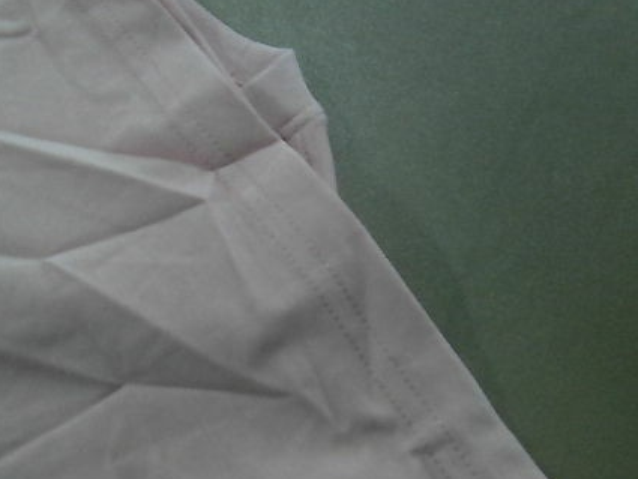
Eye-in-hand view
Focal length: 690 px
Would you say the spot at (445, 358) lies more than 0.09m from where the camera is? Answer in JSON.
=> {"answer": true}
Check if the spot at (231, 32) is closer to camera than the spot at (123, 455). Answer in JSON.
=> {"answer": false}
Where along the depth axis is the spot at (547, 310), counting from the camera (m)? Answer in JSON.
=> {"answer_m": 0.176}
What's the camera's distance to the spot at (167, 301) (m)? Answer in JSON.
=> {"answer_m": 0.177}
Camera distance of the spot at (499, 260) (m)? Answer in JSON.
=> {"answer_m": 0.181}
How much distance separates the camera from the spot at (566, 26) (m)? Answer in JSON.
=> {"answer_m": 0.207}
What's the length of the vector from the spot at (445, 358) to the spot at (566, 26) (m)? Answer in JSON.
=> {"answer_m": 0.105}
